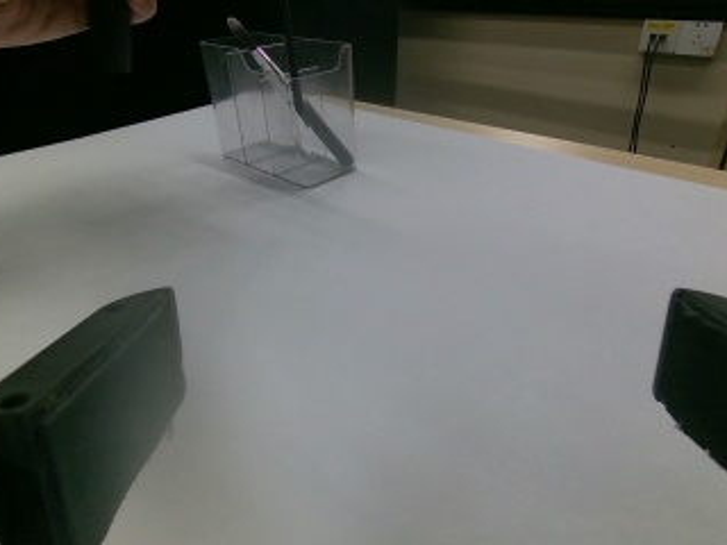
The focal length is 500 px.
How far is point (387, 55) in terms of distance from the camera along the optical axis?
4.524 ft

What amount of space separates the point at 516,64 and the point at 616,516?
1517 mm

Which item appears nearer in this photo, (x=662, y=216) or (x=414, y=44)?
(x=662, y=216)

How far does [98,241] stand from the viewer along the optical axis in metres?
0.34

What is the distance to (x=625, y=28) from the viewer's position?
1243mm

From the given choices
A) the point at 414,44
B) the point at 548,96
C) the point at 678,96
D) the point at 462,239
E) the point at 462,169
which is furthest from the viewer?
the point at 414,44

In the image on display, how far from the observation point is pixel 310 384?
215 mm

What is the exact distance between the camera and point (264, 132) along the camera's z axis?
39.9cm

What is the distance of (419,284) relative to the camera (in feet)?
0.90

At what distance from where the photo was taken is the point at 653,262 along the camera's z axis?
280 mm

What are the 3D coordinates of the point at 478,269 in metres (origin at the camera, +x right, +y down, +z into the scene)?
(0.066, -0.002, 0.285)

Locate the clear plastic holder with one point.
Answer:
(280, 110)

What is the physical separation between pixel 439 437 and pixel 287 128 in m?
0.27

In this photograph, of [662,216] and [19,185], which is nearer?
[662,216]

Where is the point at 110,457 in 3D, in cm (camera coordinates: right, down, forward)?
(-3.4, 2.5, 6.7)

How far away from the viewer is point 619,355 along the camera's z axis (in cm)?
21.9

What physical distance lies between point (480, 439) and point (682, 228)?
0.22 meters

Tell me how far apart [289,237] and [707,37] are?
4.284ft
